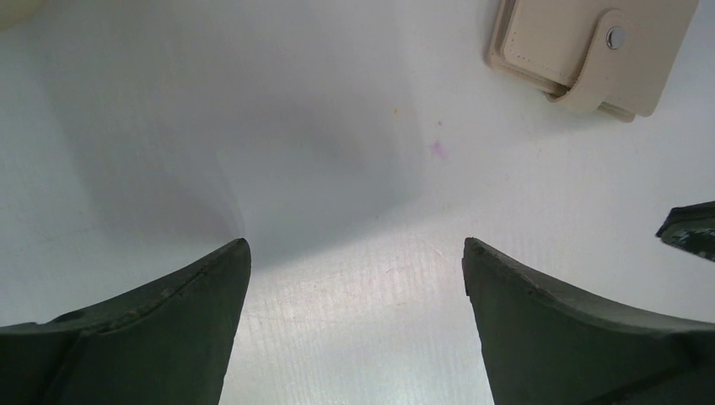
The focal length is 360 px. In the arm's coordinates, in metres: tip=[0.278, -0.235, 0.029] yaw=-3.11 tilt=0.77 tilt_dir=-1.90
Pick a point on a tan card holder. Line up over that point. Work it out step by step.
Tan card holder: pixel (589, 48)
Where the gripper would land: (341, 235)
Error right in the picture ≈ 0.116 m
Error up in the picture ≈ 0.084 m
Picture right, in the arm's axes = (cos(yaw), sin(yaw)) = (cos(-3.11), sin(-3.11)) = (-1.000, -0.032)
Picture up, in the arm's axes = (-sin(yaw), cos(yaw)) = (0.032, -1.000)
Move = error right * picture right + error up * picture up = 0.116 * (-1.000, -0.032) + 0.084 * (0.032, -1.000) = (-0.113, -0.088) m
New position = tip + move = (0.278, -0.235) + (-0.113, -0.088) = (0.165, -0.323) m
Distance to move = sqrt((-0.113)^2 + (-0.088)^2) = 0.143 m
Lined up before moving (within 0.02 m)? 0.143 >= 0.02, so no
